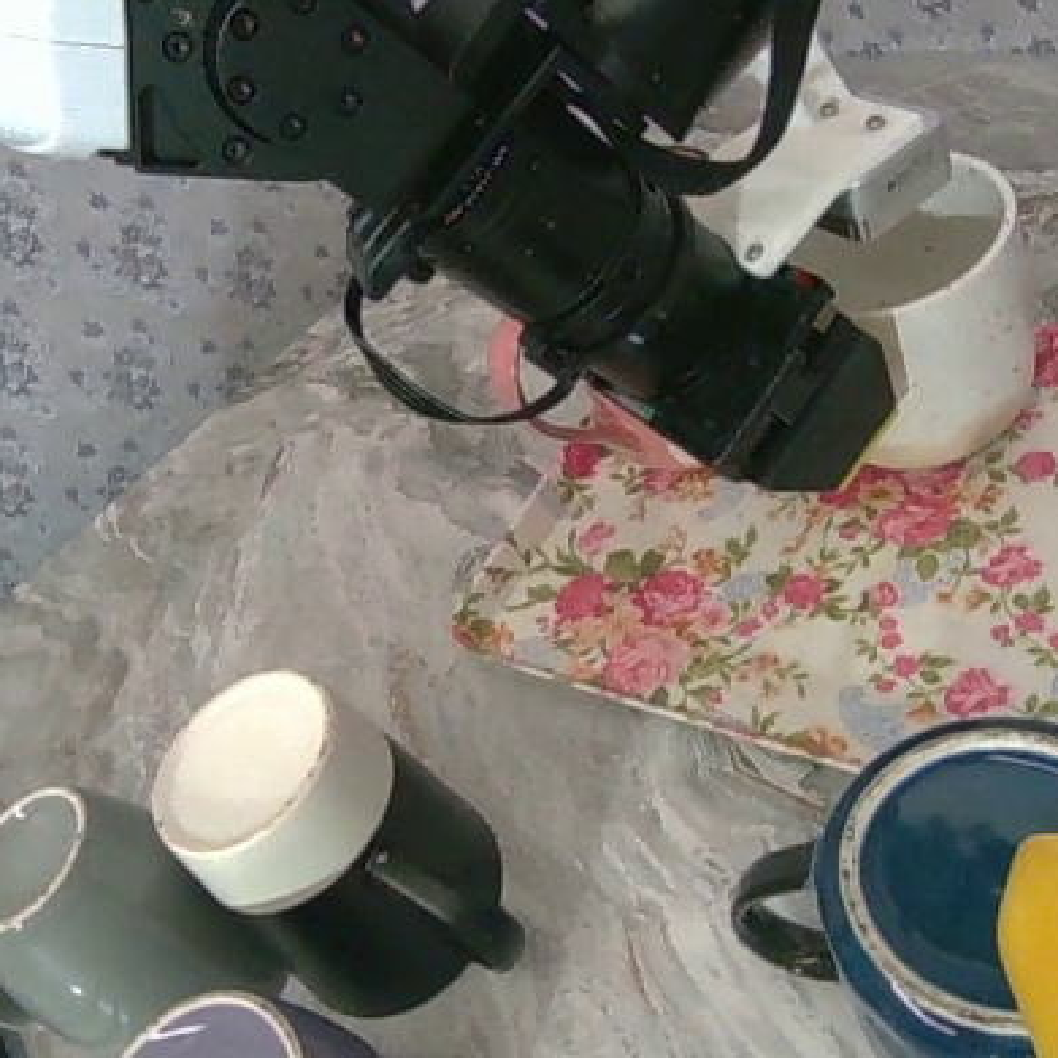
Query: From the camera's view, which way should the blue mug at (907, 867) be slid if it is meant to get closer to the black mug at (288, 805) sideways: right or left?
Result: left
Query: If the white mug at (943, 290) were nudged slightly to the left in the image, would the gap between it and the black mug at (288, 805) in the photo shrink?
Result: yes
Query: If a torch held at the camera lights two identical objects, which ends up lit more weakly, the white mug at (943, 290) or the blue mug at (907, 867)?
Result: the white mug
